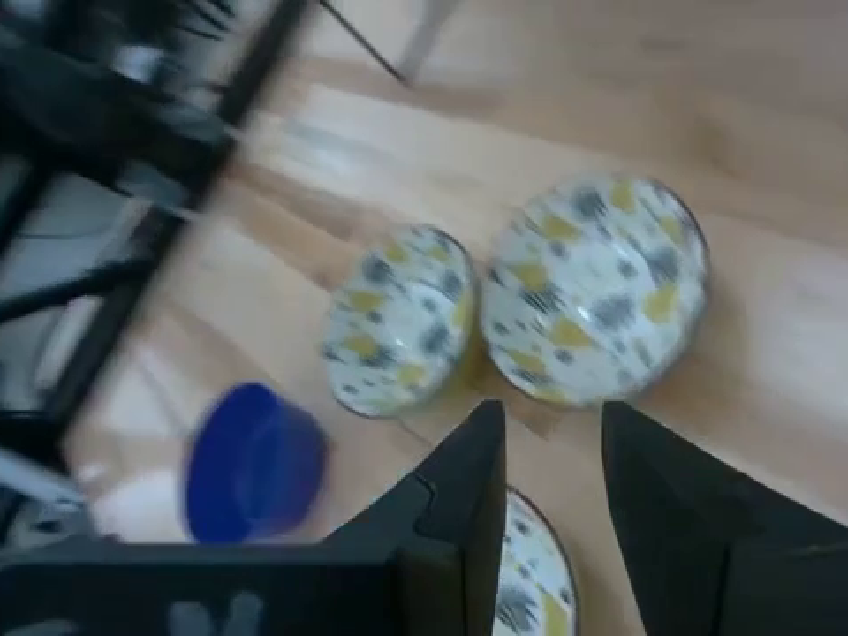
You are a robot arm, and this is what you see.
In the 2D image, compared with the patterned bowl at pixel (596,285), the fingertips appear lower.
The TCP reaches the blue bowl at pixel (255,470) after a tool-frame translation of 20.6cm to the left, 21.6cm down and 28.9cm forward.
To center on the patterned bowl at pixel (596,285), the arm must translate right.
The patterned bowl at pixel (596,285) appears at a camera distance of 32.5cm.
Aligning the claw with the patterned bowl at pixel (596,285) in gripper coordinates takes 4.4cm to the right and 3.9cm down.
